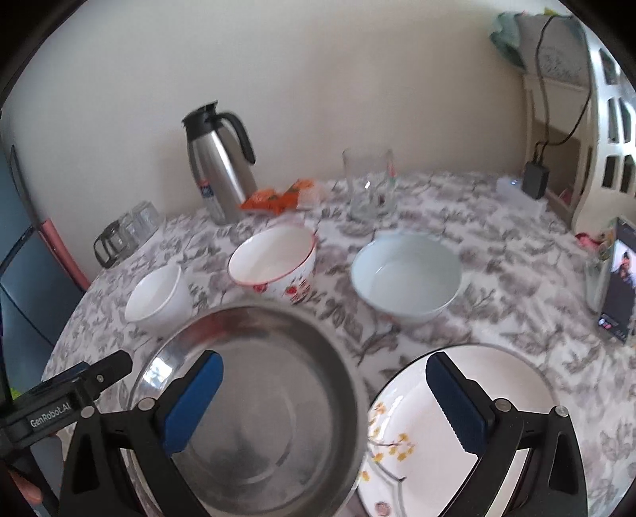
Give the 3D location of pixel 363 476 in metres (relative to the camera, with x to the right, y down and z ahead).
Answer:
(0.030, 0.144, 0.136)

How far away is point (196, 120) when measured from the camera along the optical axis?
0.36m

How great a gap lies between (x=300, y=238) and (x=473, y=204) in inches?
12.73

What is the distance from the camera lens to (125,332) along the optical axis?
0.34 meters

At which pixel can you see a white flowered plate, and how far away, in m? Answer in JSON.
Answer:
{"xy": [413, 422], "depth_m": 0.174}

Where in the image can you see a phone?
(618, 278)

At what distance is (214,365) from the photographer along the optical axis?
97 mm

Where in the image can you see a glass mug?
(370, 185)

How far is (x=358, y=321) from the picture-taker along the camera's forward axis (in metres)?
0.26

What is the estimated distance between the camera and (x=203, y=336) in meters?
0.24

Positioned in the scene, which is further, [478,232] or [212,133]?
[212,133]

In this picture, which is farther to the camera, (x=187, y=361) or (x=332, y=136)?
(x=332, y=136)

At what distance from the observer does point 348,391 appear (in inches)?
6.29

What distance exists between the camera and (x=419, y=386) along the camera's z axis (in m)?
0.18

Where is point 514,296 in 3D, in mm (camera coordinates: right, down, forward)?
(231, 19, 228)

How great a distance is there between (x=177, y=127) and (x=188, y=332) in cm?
60.3

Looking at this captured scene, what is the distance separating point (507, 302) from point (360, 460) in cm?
23.7

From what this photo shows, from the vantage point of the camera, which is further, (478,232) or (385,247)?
(478,232)

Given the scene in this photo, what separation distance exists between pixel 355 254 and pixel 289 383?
20.5 cm

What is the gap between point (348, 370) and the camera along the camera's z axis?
0.543 feet
